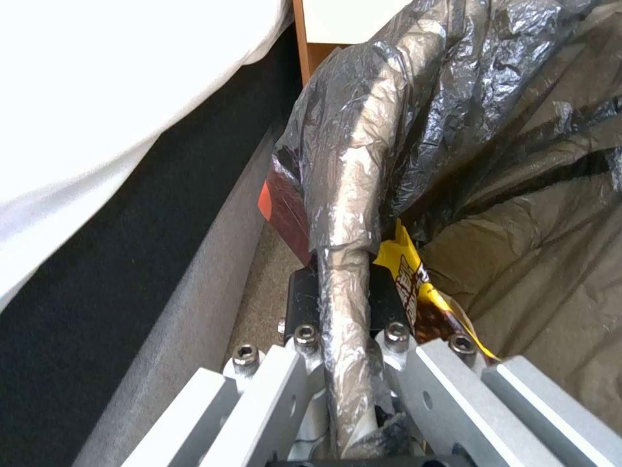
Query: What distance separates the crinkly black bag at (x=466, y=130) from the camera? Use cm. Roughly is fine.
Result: The camera is 12cm from the crinkly black bag at (x=466, y=130).
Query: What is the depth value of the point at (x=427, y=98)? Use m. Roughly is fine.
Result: About 0.11m from the camera.
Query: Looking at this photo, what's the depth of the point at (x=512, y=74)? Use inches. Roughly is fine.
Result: The depth is 4in.
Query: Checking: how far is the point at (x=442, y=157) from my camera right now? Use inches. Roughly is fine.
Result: Approximately 5in.
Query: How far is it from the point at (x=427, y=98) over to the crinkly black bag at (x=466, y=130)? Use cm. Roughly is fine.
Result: About 2cm, straight-line.
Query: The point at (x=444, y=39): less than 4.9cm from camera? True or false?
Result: false
